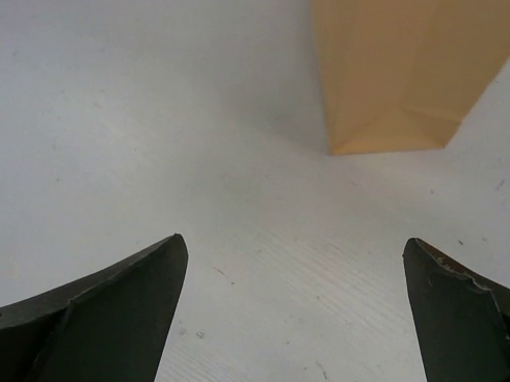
* **the paper bag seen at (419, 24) left-right relation to gripper:** right
* **fingertips to the paper bag along approach axis (inches):** 5.1
